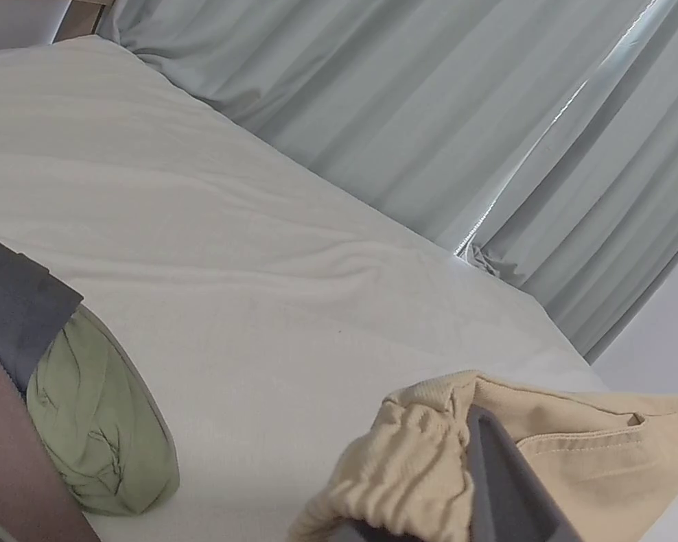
The surface at x=144, y=97 sits 743 millimetres from the camera.
The distance from the camera to the surface at x=492, y=146 is 1123 millimetres.
Seen from the camera, the surface at x=406, y=232 lies at a depth of 1211 millimetres.
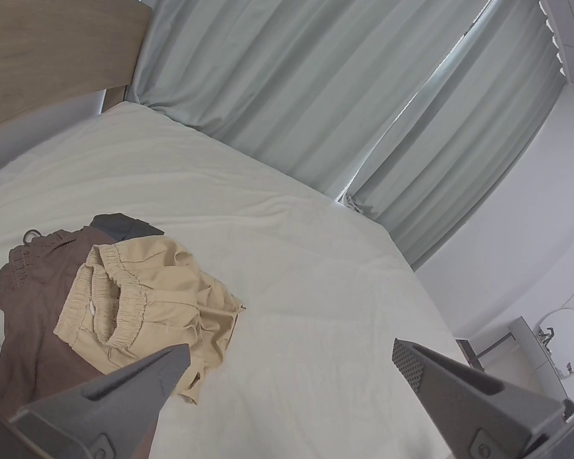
The surface at x=268, y=323 sits 461 millimetres from the camera.
The distance from the camera to the surface at x=288, y=339 is 459 millimetres.
Seen from the camera, the surface at x=126, y=83 lies at a depth of 796 millimetres.
